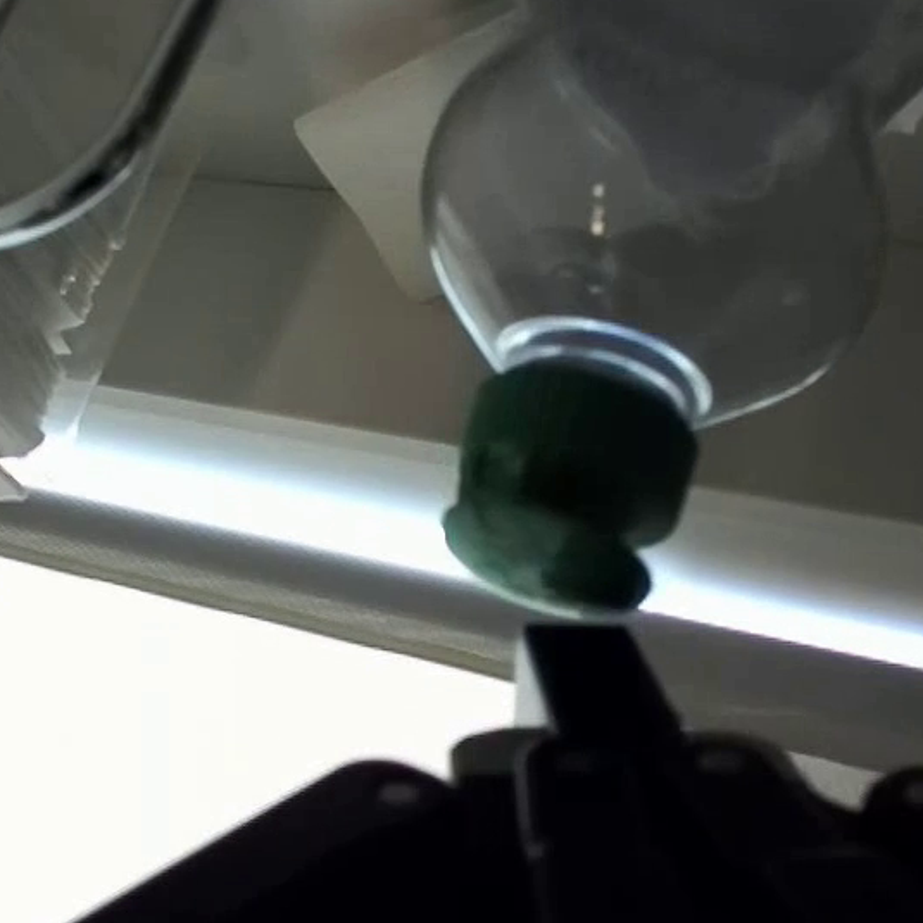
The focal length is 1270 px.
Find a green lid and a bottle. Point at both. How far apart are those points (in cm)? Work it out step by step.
Green lid: at (577, 466), depth ~ 15.4 cm
Bottle: at (653, 182), depth ~ 16.1 cm
Offset across the image ~ 3.8 cm
Depth offset = 16.1 - 15.4 = 0.7 cm
Distance = sqrt(offset across the image**2 + depth offset**2) = sqrt(3.8**2 + 0.7**2) = 3.9 cm
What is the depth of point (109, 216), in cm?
40.2
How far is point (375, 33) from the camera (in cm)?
42.7
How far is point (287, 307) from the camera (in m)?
0.498
